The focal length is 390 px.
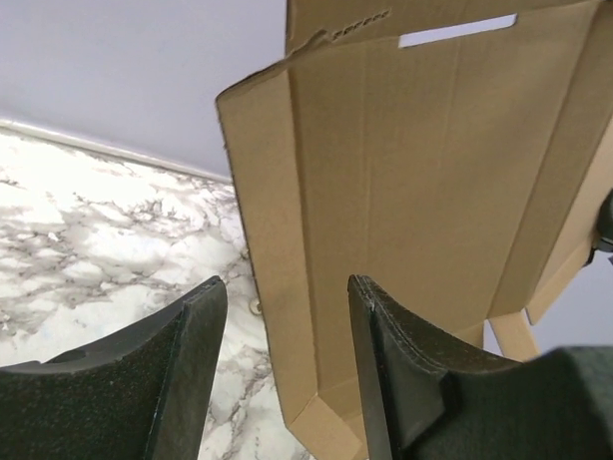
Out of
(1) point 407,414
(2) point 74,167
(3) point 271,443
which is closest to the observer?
(1) point 407,414

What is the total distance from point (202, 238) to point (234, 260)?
0.070 meters

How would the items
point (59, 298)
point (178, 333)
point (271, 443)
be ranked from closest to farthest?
1. point (178, 333)
2. point (59, 298)
3. point (271, 443)

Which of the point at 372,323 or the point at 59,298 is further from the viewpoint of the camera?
the point at 59,298

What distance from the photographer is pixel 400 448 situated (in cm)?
7.7

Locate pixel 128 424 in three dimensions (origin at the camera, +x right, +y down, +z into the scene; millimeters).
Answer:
(-31, 34, 67)

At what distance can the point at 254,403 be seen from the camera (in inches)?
19.20

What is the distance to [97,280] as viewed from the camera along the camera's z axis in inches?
16.35

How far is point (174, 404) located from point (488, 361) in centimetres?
6.9

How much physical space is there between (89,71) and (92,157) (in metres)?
0.114

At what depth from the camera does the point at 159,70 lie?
0.550 metres

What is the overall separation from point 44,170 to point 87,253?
0.120 meters

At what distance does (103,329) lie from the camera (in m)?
0.383

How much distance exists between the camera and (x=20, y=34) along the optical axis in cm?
41.0

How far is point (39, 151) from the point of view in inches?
18.41

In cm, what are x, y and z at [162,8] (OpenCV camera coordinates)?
(-17.6, -27.0, 47.6)

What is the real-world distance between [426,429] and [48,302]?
1.284ft

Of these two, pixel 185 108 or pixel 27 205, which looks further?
pixel 185 108

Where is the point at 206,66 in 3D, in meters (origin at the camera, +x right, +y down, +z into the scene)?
(-0.152, -0.247, 0.592)

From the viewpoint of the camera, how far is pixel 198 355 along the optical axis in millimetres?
110

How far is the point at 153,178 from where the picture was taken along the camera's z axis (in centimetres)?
63.3

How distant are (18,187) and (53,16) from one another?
18.4cm

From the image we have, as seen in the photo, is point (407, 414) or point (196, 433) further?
point (196, 433)
